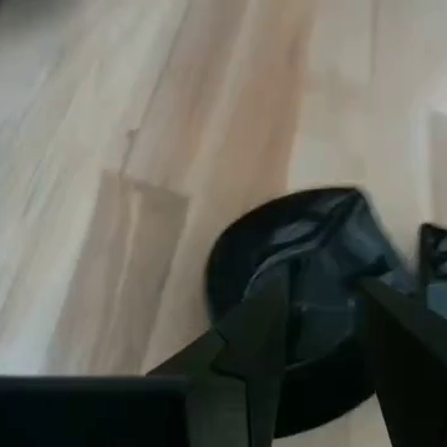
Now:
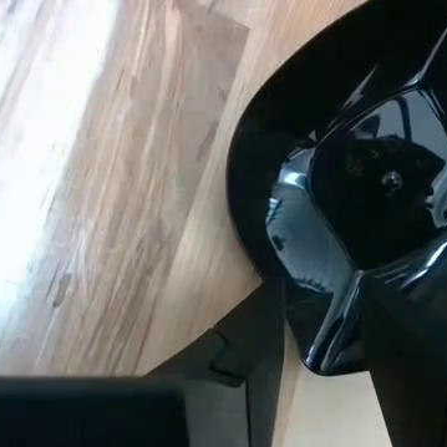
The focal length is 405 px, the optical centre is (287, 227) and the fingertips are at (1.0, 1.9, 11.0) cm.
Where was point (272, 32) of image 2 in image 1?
[206, 198]
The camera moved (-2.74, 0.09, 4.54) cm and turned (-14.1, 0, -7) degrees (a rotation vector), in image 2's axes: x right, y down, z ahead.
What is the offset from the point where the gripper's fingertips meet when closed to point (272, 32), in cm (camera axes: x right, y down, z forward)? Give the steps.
Match in image 1: (206, 198)
Lens distortion: small
Corrected for the turn = (206, 198) rotated by (14.1, 0, 7) degrees = (212, 84)
Shift in x = 212 - 272 = -60 px
Pixels from centre = 212 - 287 = -75 px
Depth = (focal length × move right - pixels from centre × move ahead) / shift = (405 × (-2.74) - (-75) × 4.54) / (-60) = (-1109.7 - (-340.5)) / (-60) = -769.2 / (-60) = 12.8 cm
Right of the camera = (x - centre x) × depth / focal length = (272 - 287) × 12.8 / 405 = -0.5 cm
Down from the camera = (y - centre y) × depth / focal length = (32 - 227) × 12.8 / 405 = -6.2 cm
From the fingertips = (right, down, depth) - fingertips = (-0.5, -6.2, 12.8) - (1.0, 1.9, 11.0) = (-1.5, -8.1, 1.8) cm
Between the fingers? no
